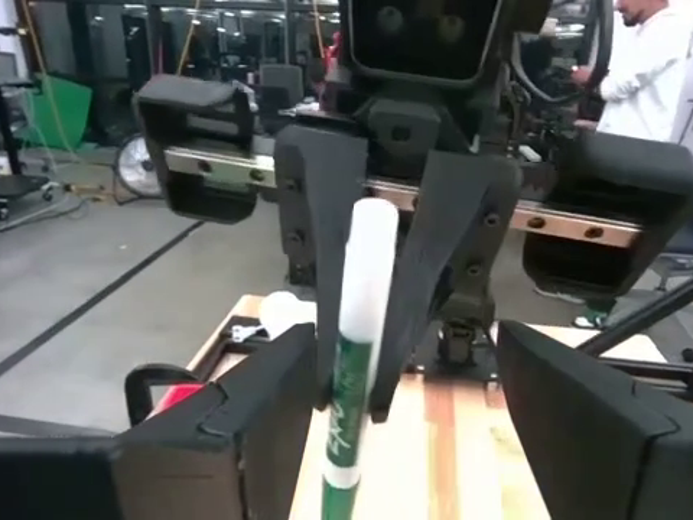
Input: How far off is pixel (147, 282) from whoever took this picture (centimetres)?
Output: 280.7 cm
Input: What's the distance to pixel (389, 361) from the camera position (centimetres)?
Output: 11.9 cm
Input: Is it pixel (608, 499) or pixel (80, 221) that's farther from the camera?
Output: pixel (80, 221)
